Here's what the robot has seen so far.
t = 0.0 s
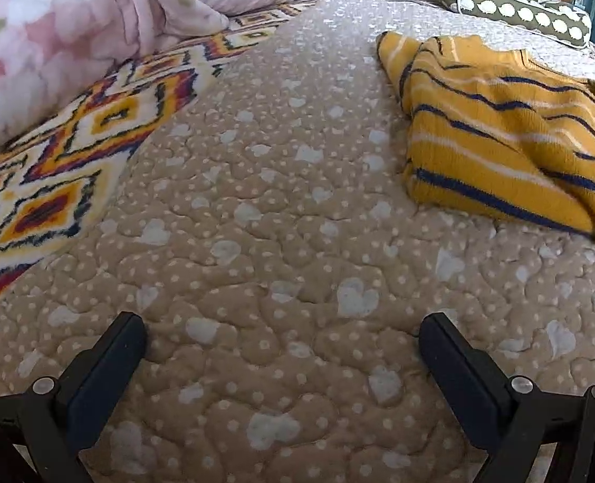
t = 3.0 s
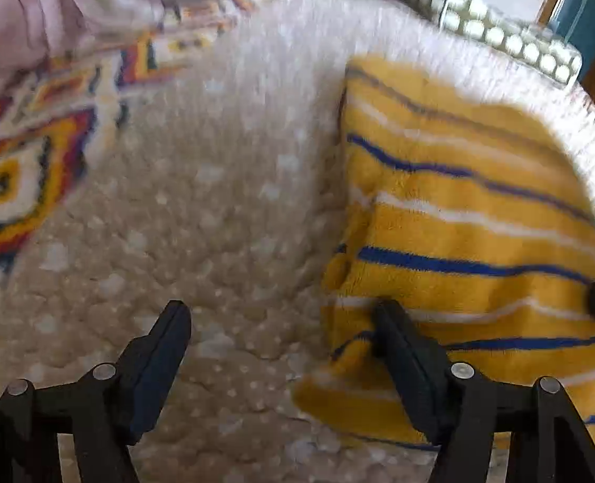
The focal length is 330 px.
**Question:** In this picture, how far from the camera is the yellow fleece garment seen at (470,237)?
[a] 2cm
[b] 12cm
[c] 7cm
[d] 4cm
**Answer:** b

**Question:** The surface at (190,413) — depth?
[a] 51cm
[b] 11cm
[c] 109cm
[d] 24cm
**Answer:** b

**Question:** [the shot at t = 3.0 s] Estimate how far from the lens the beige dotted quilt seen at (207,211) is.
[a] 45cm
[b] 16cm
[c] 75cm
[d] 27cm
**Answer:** b

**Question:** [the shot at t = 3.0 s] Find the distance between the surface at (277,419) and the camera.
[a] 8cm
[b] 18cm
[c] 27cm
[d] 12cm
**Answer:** d

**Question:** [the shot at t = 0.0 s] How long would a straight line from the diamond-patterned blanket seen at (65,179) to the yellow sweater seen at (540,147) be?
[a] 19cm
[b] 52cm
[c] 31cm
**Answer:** c

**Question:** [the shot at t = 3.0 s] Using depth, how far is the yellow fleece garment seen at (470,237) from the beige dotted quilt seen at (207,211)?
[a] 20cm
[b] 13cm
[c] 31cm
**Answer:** b

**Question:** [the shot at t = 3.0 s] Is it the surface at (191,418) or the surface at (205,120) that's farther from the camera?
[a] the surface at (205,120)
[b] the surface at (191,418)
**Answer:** a

